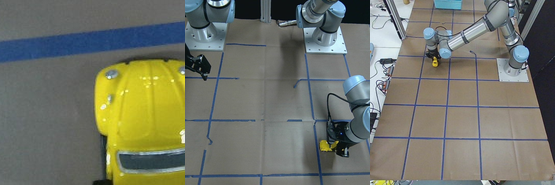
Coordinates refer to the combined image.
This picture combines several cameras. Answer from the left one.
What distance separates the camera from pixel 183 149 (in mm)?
141

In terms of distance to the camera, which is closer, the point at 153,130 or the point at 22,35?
the point at 153,130

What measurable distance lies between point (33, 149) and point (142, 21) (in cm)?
8.2

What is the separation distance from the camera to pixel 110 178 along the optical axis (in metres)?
0.151

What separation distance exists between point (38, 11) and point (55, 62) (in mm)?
26

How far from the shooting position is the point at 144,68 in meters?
0.150

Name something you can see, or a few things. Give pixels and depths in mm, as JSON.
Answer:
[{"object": "car", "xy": [152, 138], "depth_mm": 142}]

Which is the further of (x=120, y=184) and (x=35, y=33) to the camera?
(x=35, y=33)

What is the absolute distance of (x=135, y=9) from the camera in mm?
171

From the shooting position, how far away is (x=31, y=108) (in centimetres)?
18.3

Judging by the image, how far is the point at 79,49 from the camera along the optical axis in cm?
17.7

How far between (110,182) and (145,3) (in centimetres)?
8.3

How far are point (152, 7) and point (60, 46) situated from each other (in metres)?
0.048

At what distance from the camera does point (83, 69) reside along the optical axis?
0.178m

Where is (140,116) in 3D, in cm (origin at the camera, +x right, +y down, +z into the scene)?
(1.9, 0.9, 14.4)

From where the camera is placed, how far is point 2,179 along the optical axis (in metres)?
0.190

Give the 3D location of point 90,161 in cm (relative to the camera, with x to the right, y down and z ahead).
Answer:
(-0.1, 3.4, 18.4)
